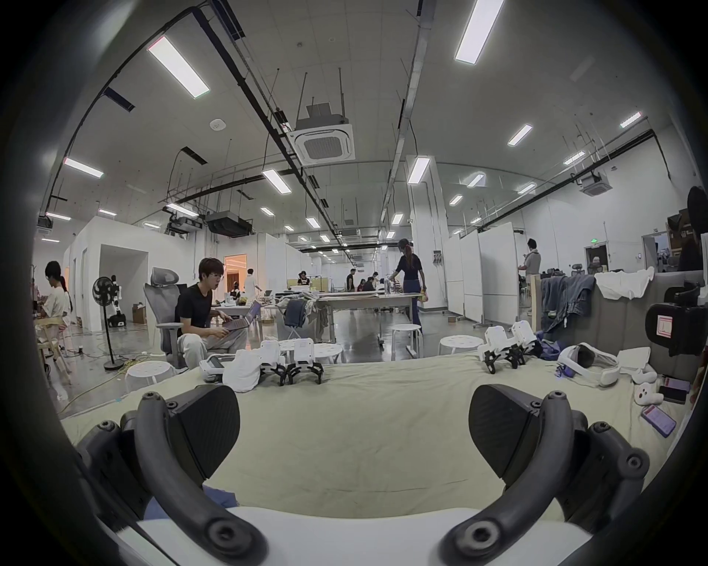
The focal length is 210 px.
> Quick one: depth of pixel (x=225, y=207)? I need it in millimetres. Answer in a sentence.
The camera sees pixel (x=225, y=207) at a depth of 6436 millimetres.
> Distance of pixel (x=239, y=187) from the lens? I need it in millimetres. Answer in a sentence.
Pixel (x=239, y=187) has a depth from the camera of 6196 millimetres.
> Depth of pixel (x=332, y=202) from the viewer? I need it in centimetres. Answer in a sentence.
Seen from the camera, pixel (x=332, y=202) lies at a depth of 774.3 centimetres.
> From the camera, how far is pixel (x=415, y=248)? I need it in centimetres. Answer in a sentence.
Along the camera's viewing axis, pixel (x=415, y=248) is 615.8 centimetres out.
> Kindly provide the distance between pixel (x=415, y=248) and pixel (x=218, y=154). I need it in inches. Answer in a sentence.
Pixel (x=415, y=248) and pixel (x=218, y=154) sit about 264.8 inches from each other.
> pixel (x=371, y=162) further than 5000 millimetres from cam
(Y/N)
Y
